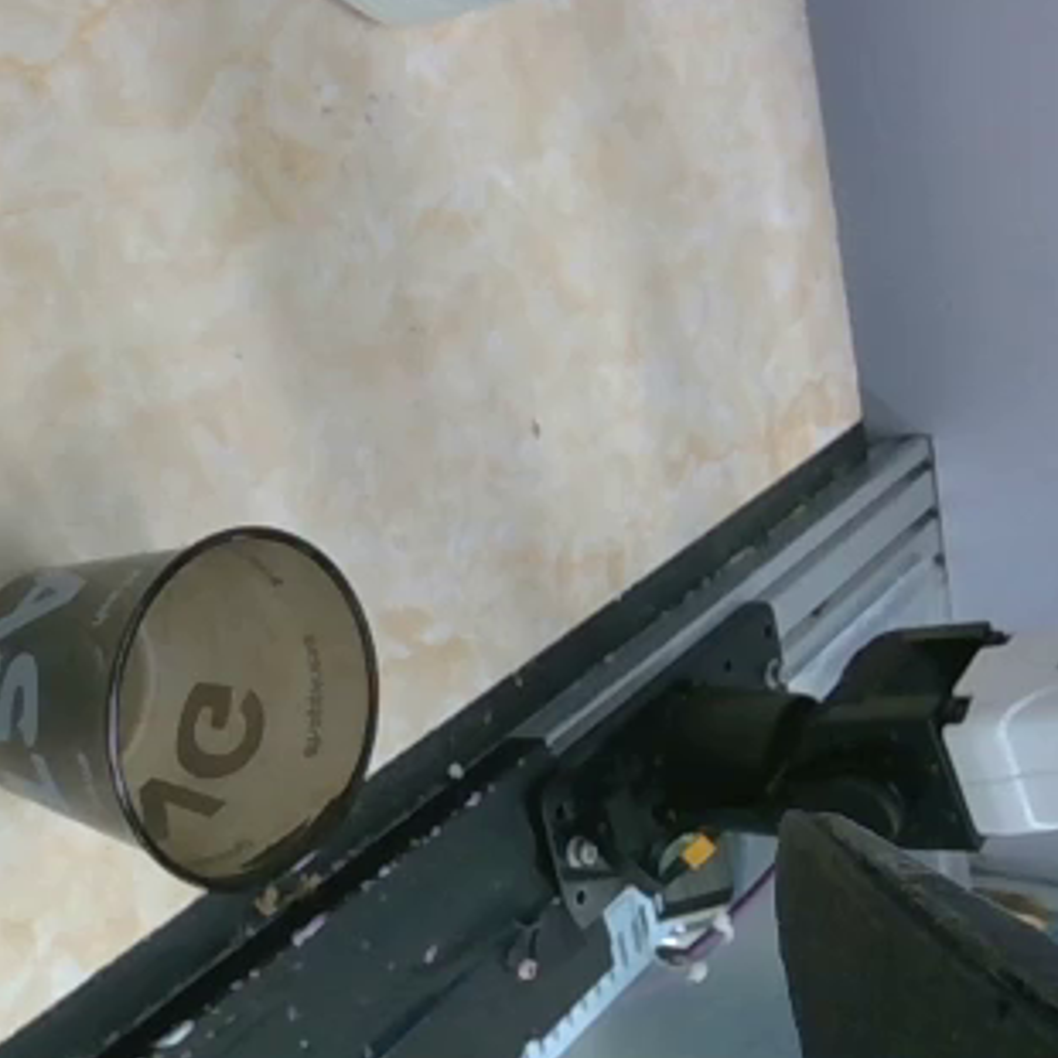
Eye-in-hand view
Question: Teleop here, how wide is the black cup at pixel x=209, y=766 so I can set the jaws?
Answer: 11 centimeters

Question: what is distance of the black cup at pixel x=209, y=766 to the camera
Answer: 42 centimeters

